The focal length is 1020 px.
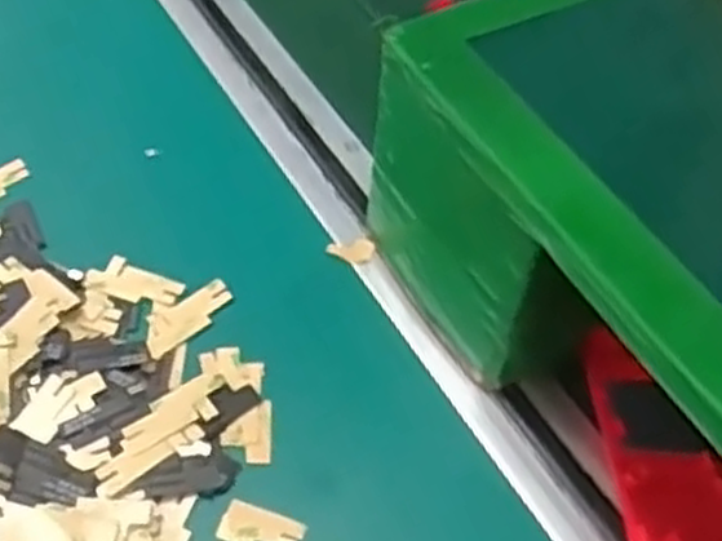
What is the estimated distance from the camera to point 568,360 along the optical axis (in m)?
0.388

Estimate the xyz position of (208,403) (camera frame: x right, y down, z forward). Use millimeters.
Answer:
(-56, 49, 371)

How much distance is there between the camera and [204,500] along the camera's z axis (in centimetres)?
35.1

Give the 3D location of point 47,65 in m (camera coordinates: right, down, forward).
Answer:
(-0.322, -0.211, 1.019)

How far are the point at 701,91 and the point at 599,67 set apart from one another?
34mm

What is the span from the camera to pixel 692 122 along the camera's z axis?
1.146ft

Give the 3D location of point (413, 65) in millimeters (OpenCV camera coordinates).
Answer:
(17, -67, 339)

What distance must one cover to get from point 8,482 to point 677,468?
0.752 feet

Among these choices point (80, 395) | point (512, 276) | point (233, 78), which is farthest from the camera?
point (233, 78)

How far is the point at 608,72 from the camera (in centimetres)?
35.1

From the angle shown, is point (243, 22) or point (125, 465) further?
point (243, 22)

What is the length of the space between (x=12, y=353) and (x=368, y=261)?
147 mm

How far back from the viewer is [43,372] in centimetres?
37.1

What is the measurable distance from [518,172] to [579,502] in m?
0.124

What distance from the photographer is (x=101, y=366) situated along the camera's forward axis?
37.6 centimetres

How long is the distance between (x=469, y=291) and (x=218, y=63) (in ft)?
0.662

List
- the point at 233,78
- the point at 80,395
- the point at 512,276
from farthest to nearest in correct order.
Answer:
the point at 233,78, the point at 80,395, the point at 512,276

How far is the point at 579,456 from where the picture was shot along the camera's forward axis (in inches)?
14.67

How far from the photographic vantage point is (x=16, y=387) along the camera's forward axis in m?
0.365

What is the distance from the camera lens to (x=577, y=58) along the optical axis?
351mm

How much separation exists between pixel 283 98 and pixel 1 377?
0.636ft

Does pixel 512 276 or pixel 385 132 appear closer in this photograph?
pixel 512 276

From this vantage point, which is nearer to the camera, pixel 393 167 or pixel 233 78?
pixel 393 167
